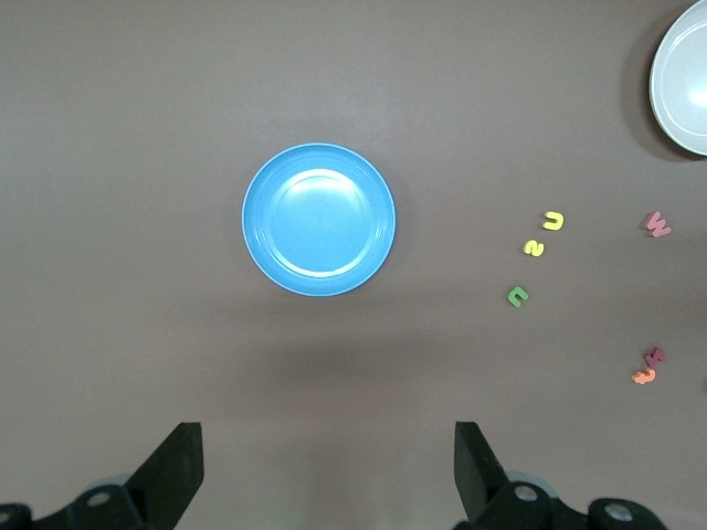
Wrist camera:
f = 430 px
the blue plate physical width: 19.6 cm
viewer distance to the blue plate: 56.5 cm
